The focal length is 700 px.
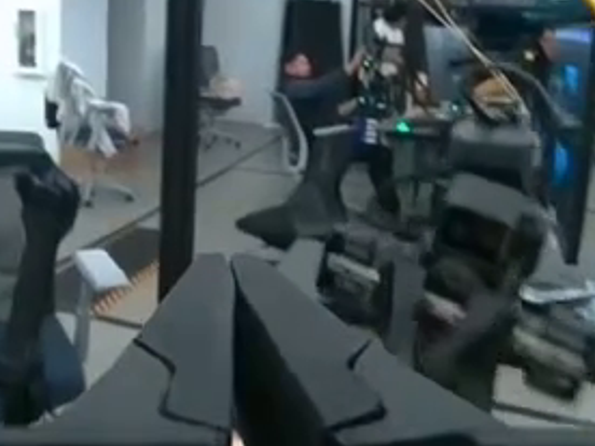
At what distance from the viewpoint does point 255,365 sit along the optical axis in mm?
89

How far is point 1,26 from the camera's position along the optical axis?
198.82 inches

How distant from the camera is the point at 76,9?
17.059ft

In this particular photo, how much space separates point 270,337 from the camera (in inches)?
3.29

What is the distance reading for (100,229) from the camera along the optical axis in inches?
166.35

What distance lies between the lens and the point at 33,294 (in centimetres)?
92.4

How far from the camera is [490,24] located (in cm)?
491.9

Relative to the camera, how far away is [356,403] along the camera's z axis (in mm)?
67

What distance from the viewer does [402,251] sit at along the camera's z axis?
0.533 metres

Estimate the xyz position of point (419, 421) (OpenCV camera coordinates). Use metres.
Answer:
(0.010, 0.017, 0.064)
